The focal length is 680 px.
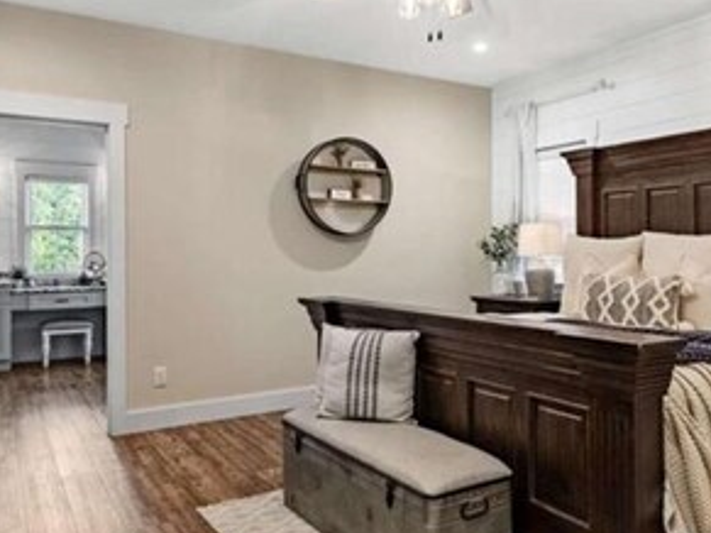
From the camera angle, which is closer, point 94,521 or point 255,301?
point 94,521

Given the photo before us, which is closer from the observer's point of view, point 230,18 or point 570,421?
point 570,421

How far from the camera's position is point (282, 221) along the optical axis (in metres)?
5.37

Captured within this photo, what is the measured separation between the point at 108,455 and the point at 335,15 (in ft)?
10.2

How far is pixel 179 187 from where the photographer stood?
195 inches

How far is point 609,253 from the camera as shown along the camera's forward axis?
438 cm

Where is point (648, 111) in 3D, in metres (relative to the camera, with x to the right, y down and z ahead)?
(2.16, -1.14, 4.71)

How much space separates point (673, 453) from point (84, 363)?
6.89 m

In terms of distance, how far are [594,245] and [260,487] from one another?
8.60 ft

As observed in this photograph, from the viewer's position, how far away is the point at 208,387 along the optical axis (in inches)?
200

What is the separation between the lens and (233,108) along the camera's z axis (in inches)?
202

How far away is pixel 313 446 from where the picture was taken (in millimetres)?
3034

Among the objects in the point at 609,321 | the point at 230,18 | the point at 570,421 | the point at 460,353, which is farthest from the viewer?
the point at 230,18

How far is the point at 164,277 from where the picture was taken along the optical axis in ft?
16.2

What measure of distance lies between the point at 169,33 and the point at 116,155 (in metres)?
0.97

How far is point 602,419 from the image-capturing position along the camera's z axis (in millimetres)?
2128

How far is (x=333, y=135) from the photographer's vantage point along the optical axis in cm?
555

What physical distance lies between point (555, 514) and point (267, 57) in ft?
13.2

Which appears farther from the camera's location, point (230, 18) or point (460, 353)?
point (230, 18)

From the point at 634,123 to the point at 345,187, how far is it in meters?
2.33

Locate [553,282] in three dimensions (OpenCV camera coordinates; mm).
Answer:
(1605, 119, 5300)

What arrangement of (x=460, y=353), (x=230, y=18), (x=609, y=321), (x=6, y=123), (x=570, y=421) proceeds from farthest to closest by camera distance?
1. (x=6, y=123)
2. (x=230, y=18)
3. (x=609, y=321)
4. (x=460, y=353)
5. (x=570, y=421)

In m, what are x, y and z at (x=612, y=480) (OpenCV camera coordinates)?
(0.82, 0.67, 2.10)
